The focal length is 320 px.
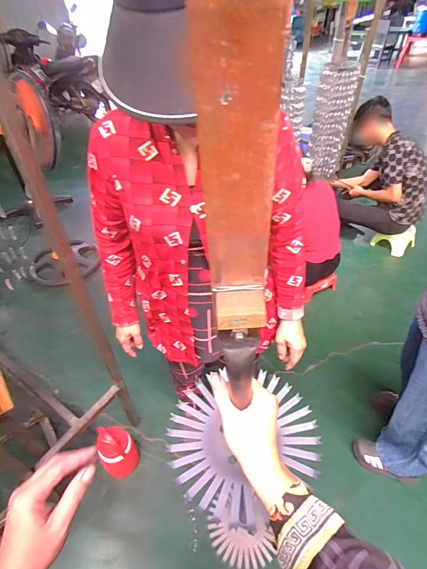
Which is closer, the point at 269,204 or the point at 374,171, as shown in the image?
the point at 269,204

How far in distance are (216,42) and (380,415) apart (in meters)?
1.76

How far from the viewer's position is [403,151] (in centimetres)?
202.5

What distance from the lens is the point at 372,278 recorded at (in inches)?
90.06

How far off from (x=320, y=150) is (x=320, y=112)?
26.1 cm

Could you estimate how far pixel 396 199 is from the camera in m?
2.15

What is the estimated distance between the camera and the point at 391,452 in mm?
1260

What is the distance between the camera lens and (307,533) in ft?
0.99

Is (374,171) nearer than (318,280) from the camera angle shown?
No

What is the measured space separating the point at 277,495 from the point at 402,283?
2271 millimetres

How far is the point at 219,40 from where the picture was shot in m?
0.13

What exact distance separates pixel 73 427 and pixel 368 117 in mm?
2543

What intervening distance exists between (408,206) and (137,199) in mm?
2167

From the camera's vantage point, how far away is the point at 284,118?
2.025 feet

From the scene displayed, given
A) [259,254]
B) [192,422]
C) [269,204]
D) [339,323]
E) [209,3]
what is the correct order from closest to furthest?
1. [209,3]
2. [269,204]
3. [259,254]
4. [192,422]
5. [339,323]

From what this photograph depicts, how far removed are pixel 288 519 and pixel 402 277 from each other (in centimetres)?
234.1

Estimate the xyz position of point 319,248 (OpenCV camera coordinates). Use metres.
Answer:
(0.590, -0.203, 1.804)

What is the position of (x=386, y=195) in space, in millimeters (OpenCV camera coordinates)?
(1164, -602, 2179)

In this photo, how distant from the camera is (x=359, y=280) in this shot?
2281 millimetres

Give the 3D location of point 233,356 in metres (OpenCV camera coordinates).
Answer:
(0.018, 0.065, 0.294)

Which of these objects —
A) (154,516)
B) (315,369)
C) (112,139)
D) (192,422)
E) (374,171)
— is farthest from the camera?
(374,171)

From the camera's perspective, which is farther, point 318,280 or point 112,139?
point 318,280

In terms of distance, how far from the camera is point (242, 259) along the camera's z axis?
22.0 centimetres
